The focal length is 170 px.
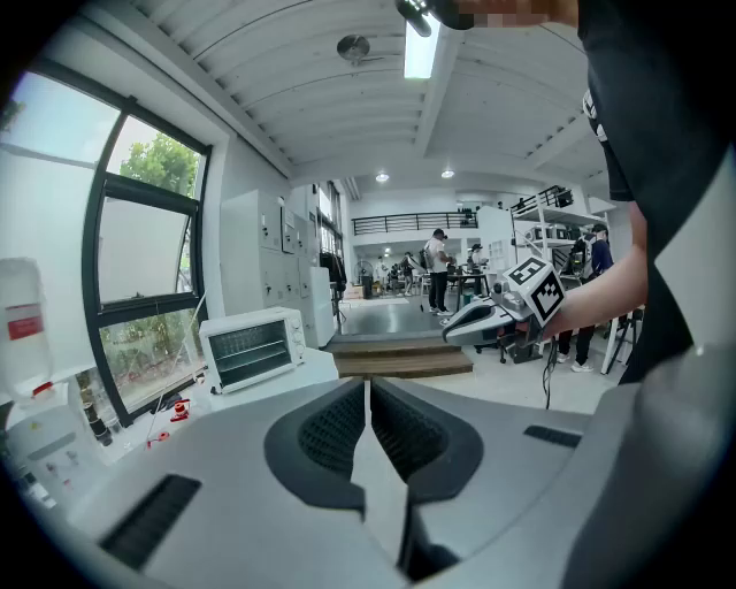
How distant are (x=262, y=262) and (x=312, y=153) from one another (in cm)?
210.1

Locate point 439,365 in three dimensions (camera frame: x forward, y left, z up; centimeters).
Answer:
(181.6, -82.9, -85.4)

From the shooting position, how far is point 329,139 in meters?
1.93

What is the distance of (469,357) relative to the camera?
6.722 feet

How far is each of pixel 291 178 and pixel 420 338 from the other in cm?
322.4

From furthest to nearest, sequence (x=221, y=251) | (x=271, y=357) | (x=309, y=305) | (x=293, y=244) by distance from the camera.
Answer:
(x=309, y=305), (x=293, y=244), (x=221, y=251), (x=271, y=357)

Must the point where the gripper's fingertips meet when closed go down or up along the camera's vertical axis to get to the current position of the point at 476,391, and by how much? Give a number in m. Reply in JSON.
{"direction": "down", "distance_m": 0.933}

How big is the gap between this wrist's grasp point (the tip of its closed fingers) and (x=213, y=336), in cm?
75.7

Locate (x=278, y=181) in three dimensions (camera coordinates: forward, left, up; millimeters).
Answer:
(2157, 1298, 1612)

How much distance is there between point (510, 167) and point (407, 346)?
3.32m

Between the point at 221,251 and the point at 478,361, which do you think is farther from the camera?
the point at 478,361

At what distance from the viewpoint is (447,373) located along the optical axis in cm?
175.3

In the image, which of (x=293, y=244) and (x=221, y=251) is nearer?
(x=221, y=251)

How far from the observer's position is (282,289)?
1.46 meters

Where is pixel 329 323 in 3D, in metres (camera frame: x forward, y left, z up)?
(2.486, 0.551, -0.487)

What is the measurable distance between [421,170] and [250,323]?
283.1cm

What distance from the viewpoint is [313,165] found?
7.834ft

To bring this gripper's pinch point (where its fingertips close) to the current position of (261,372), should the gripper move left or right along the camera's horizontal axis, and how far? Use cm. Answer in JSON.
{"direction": "left", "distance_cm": 48.0}

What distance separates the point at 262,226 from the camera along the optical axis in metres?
1.22

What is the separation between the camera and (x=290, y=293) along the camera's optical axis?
1589mm

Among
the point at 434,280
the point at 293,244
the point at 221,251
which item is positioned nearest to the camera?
the point at 221,251

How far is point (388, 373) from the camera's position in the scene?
1825 millimetres

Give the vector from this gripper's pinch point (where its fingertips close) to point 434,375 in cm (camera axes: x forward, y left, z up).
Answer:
(166.0, -74.2, -90.2)

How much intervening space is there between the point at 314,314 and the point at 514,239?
10.260 ft

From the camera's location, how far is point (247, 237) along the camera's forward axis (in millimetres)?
1168

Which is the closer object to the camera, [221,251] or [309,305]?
[221,251]

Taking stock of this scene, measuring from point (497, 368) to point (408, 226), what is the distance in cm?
453.1
